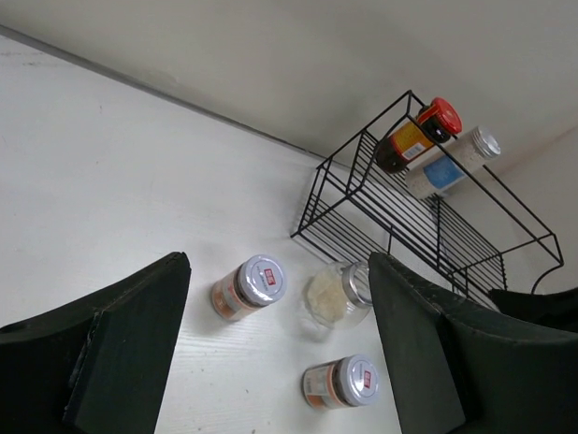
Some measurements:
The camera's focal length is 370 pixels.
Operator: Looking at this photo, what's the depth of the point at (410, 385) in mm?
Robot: It's roughly 99 mm from the lens.
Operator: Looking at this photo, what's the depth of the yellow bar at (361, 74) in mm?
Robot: I don't see any yellow bar in this image.
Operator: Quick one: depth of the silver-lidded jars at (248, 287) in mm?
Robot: The silver-lidded jars at (248, 287) sits about 422 mm away.
